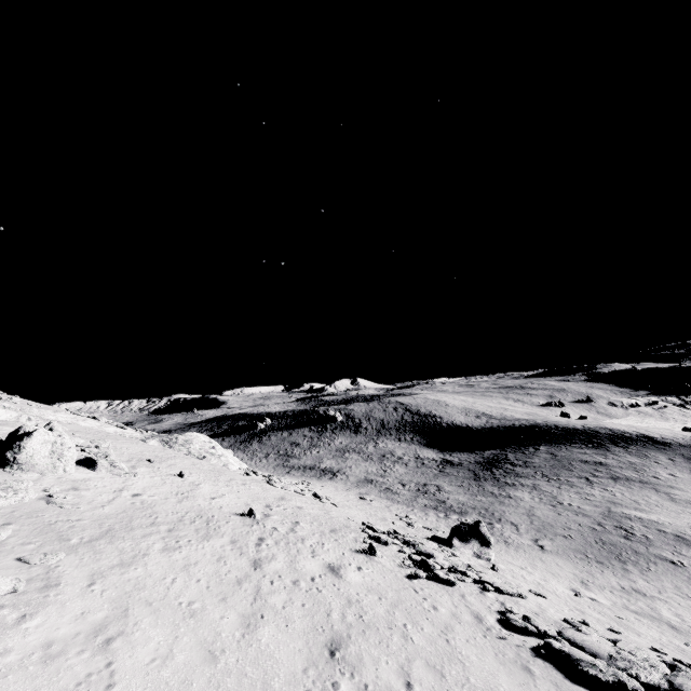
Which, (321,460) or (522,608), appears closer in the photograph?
(522,608)

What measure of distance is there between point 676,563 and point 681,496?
21882 mm

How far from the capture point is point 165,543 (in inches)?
547

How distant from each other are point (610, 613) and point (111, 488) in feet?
88.3

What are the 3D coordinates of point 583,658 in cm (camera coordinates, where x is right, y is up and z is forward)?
(733, -963, 1064)

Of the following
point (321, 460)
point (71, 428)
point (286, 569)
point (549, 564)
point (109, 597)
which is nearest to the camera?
point (109, 597)

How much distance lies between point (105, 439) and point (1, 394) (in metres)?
24.7

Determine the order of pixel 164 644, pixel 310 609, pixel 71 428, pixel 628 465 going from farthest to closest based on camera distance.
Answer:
pixel 628 465 > pixel 71 428 > pixel 310 609 > pixel 164 644

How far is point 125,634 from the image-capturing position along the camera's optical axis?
344 inches

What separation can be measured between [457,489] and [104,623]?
46684 mm

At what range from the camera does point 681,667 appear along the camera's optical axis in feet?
36.6

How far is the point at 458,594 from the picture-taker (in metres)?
14.6

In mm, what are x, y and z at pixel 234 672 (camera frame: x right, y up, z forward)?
(-2668, -7873, 8328)

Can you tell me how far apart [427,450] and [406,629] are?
71.1 meters

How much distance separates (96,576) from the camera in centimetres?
1077

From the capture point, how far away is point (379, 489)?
51.9 metres

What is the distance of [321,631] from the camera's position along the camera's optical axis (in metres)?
10.4

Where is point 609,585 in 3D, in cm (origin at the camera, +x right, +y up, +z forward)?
(1671, -1521, 2188)

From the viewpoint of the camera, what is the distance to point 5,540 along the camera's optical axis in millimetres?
11383

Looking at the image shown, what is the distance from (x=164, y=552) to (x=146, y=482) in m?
9.30

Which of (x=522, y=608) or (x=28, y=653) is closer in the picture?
(x=28, y=653)

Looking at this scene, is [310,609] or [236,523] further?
[236,523]

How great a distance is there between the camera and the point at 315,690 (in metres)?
8.20
